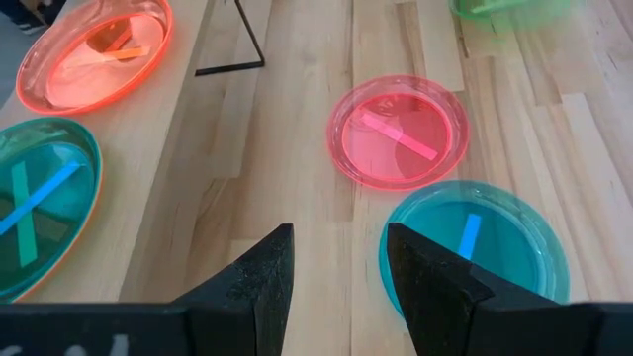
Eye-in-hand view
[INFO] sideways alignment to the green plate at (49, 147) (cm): 23.2 left
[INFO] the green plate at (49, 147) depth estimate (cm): 26.4
